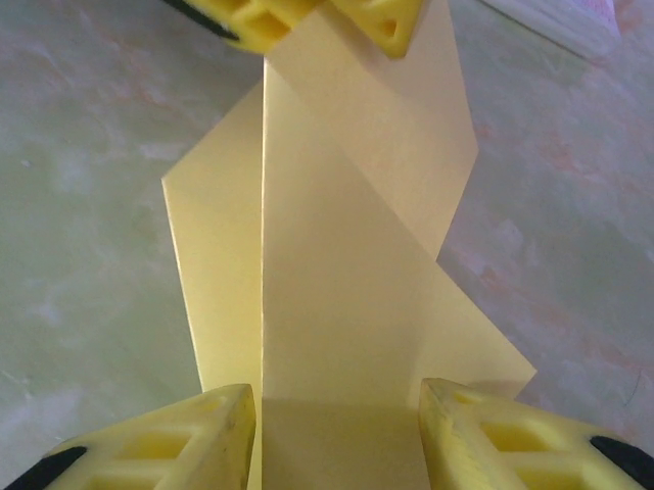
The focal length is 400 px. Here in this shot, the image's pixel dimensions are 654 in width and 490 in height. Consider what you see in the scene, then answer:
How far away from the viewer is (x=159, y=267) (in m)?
0.122

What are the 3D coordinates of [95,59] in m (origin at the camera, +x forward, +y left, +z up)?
(0.144, 0.086, 0.068)

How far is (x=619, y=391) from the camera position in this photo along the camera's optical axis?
0.523 ft

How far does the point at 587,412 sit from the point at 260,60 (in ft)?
0.632

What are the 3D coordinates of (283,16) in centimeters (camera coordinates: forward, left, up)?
(9.1, 1.1, 5.3)

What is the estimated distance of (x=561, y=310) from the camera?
0.166m

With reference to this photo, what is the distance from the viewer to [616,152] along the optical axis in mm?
227

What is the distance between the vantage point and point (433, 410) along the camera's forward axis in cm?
8.0

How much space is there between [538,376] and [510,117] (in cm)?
13.1

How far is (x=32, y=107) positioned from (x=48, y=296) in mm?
66

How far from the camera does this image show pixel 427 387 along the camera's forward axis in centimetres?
8.5

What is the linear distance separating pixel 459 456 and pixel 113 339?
0.094 m

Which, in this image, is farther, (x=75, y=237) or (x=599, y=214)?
(x=599, y=214)

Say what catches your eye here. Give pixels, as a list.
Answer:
- paper (347, 255)

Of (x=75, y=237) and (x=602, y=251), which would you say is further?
(x=602, y=251)

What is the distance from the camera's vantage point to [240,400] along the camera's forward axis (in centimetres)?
8.1

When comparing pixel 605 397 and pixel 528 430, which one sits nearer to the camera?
pixel 528 430

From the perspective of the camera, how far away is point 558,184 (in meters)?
0.199
